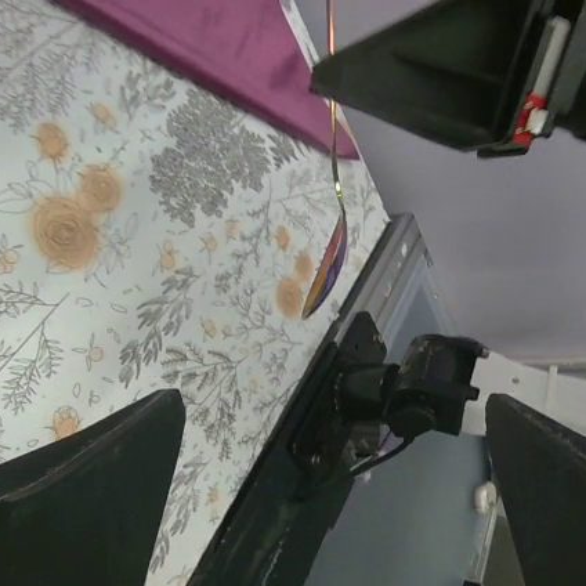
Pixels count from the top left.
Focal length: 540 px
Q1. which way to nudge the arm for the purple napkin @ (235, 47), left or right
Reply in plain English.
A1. Left, no doubt.

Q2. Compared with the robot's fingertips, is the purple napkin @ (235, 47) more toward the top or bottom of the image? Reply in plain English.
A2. The purple napkin @ (235, 47) is closer to the top edge than the robot's fingertips.

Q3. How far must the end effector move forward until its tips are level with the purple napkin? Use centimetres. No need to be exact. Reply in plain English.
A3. Approx. 41 centimeters.

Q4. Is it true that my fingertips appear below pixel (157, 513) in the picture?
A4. No.

